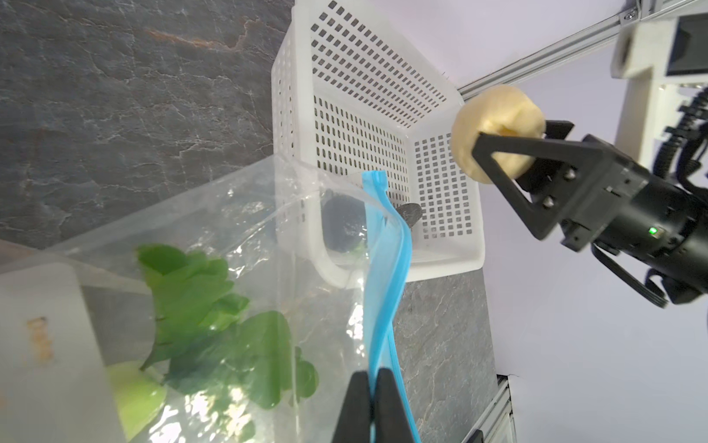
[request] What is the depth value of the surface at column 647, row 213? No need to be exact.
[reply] 8 inches
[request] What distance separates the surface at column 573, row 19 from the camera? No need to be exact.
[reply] 24 inches
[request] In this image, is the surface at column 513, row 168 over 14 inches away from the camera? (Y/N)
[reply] N
